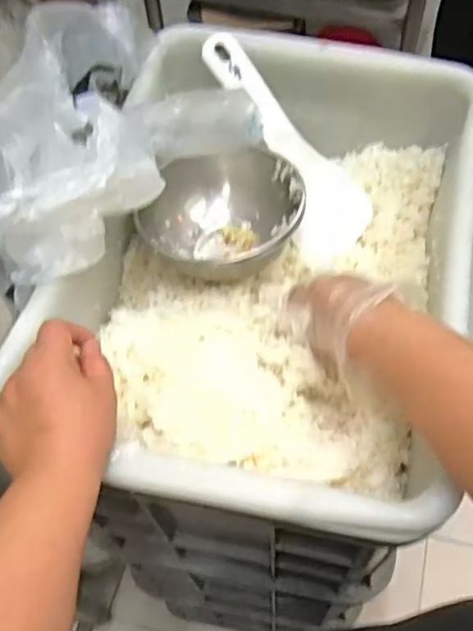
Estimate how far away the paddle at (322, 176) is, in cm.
68.3
